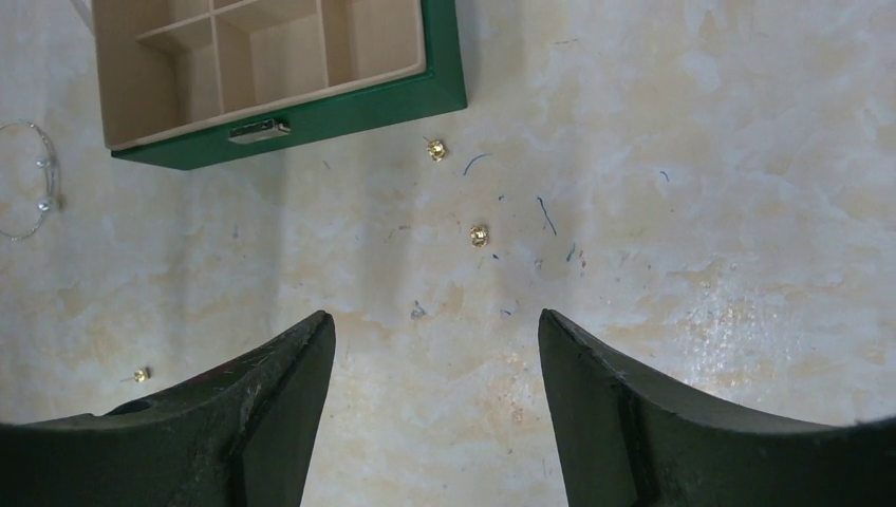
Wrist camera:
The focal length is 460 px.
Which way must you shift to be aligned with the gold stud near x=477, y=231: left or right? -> Right.
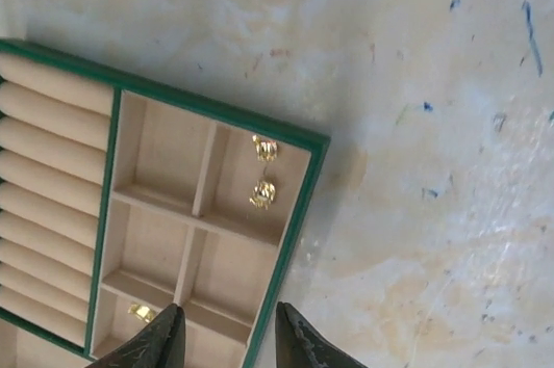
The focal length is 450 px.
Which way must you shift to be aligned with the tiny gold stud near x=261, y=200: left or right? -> Right.
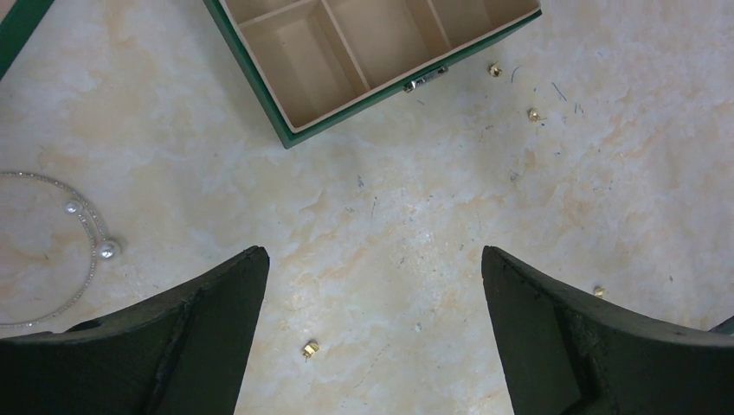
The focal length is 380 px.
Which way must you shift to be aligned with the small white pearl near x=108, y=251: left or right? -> Left.
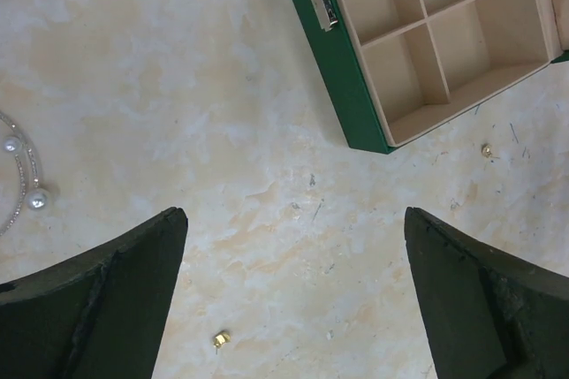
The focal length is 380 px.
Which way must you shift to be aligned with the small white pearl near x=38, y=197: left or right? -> Left.
